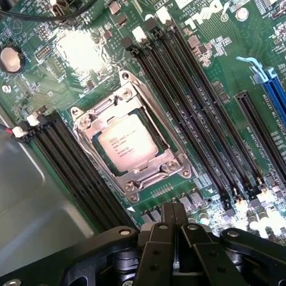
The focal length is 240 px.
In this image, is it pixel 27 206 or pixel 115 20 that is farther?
pixel 27 206

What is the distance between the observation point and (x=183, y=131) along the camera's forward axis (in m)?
0.186

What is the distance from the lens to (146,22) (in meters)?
0.158

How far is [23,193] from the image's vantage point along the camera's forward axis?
207mm

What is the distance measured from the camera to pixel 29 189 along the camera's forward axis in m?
0.214

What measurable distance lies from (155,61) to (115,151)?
0.266ft

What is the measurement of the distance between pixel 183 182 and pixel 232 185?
0.134 ft

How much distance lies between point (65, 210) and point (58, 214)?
0.034 feet

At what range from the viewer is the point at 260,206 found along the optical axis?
0.192 metres

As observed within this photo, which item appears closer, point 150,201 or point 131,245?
point 131,245

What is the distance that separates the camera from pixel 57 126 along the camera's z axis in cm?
21.6

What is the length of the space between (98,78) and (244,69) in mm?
115

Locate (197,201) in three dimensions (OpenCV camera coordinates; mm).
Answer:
(49, 51, 204)

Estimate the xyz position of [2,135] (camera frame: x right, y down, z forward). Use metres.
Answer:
(-0.127, -0.007, 0.217)

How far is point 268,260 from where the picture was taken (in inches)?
3.28

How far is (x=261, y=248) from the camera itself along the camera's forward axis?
0.088 m

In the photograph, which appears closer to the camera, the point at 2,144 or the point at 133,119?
the point at 133,119

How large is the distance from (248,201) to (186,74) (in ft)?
0.363

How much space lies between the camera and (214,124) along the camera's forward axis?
0.178 m

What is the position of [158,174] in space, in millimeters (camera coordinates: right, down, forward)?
(14, 27, 202)

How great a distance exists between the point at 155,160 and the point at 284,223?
12.4 cm

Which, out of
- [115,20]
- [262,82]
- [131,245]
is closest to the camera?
[131,245]

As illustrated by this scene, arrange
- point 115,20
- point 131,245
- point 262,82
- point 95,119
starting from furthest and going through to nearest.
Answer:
point 95,119 > point 115,20 > point 262,82 > point 131,245
